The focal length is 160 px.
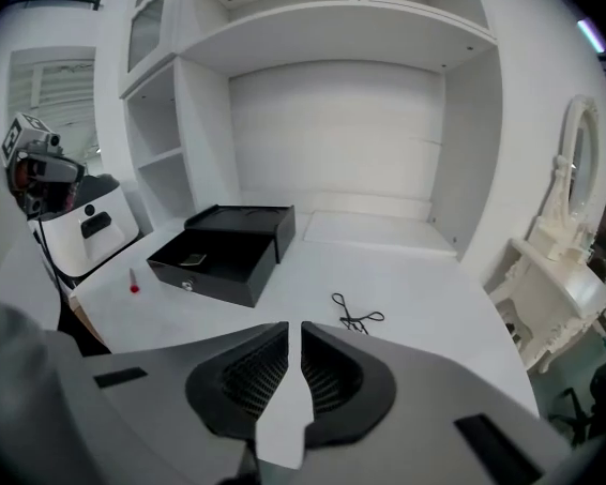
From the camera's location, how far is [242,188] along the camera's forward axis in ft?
1.914

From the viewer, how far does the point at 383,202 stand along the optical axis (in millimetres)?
505

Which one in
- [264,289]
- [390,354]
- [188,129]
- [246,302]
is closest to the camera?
[390,354]

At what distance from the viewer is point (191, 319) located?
0.200 meters

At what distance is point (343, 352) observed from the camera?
6.6cm

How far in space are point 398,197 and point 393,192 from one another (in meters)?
0.027

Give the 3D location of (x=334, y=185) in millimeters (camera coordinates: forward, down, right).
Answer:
(520, -188, 105)

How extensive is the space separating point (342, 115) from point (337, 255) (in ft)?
1.353

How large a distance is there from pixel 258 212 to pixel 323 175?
10.17 inches

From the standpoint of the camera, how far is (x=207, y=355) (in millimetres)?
54

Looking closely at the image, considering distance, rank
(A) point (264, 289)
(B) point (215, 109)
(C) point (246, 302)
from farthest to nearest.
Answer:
(B) point (215, 109) → (A) point (264, 289) → (C) point (246, 302)

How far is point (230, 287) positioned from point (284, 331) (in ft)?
0.484

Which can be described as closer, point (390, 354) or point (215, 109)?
point (390, 354)

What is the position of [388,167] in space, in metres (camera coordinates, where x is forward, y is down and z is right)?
(0.456, -0.234, 0.268)

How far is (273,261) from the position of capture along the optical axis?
30.2 cm

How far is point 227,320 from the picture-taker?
0.679 ft

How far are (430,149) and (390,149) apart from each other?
135 millimetres

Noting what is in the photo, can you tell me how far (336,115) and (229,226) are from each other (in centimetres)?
44.0

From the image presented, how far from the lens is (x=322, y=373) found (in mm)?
78

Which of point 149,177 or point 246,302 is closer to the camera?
point 246,302

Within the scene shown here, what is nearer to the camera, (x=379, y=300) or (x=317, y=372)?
(x=317, y=372)

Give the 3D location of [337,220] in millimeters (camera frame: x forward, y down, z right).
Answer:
(493, -69, 107)

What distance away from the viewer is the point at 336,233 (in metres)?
0.418
